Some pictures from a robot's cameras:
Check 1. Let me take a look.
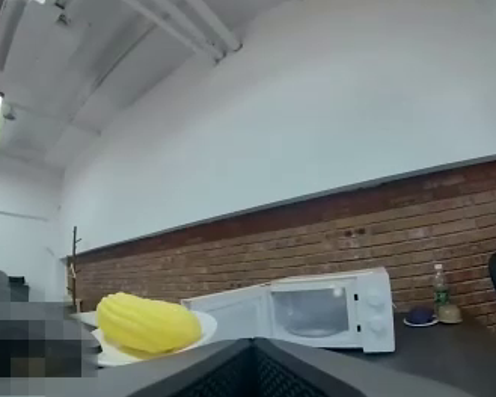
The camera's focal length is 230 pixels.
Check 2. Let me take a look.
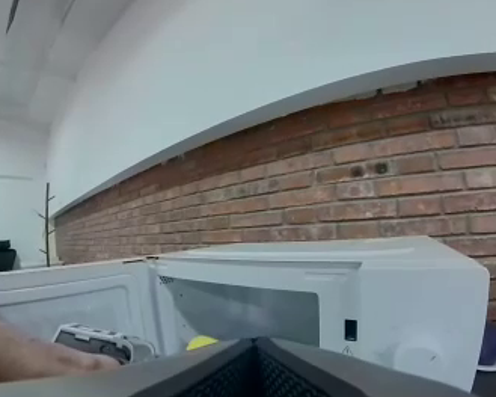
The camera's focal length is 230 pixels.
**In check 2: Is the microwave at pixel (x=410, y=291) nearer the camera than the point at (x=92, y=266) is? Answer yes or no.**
yes

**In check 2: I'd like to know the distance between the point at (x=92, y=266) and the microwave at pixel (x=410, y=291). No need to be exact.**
38 centimetres

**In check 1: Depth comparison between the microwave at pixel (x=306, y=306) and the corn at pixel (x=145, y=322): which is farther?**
the microwave

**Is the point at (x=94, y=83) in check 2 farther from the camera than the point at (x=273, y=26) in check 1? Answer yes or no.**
yes

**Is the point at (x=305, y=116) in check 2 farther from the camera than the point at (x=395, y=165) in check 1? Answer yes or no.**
no

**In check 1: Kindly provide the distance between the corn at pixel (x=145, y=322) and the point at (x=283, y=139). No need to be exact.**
127 centimetres

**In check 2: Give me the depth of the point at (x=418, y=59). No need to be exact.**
44 centimetres

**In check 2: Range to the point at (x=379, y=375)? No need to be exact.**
6 centimetres

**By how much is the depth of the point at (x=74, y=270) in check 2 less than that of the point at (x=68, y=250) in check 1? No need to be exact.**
282 centimetres

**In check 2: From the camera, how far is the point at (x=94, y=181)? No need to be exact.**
158 centimetres

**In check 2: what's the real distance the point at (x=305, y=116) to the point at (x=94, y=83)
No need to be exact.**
211 centimetres

